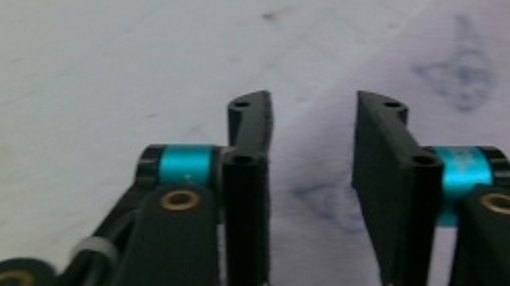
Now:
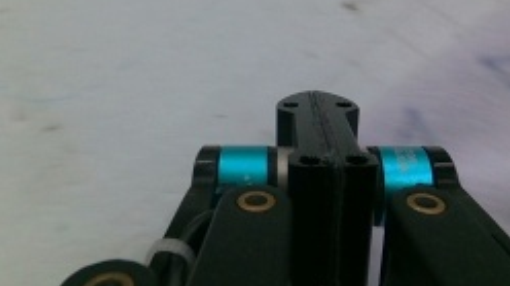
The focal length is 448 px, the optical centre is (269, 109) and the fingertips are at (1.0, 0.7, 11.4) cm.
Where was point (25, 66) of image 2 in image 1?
out of view
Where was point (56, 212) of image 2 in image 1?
out of view
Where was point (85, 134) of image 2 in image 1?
[23, 137]
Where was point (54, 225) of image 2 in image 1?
out of view
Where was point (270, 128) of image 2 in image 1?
[216, 128]
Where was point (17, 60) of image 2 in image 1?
out of view
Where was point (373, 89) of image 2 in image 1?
[289, 88]
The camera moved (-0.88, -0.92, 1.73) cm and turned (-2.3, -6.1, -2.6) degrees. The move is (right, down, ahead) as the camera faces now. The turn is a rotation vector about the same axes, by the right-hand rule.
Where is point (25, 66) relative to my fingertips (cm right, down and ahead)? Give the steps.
In image 1: out of view, so can't triangulate
Depth by eye ~ 16.4 cm
Right of the camera = (x - centre x) * depth / focal length = (25 - 269) * 16.4 / 448 = -8.9 cm
Down from the camera = (y - centre y) * depth / focal length = (66 - 109) * 16.4 / 448 = -1.6 cm
Offset = (right, down, depth) - fingertips = (-8.9, -1.6, 16.4) - (1.0, 0.7, 11.4) = (-9.9, -2.3, 5.0) cm
Between the fingers? no
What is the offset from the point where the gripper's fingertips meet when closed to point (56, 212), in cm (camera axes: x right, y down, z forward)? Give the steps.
In image 1: out of view, so can't triangulate
Depth by eye ~ 13.4 cm
Right of the camera = (x - centre x) * depth / focal length = (56 - 269) * 13.4 / 448 = -6.4 cm
Down from the camera = (y - centre y) * depth / focal length = (212 - 109) * 13.4 / 448 = 3.1 cm
Offset = (right, down, depth) - fingertips = (-6.4, 3.1, 13.4) - (1.0, 0.7, 11.4) = (-7.4, 2.4, 2.0) cm
Between the fingers? no
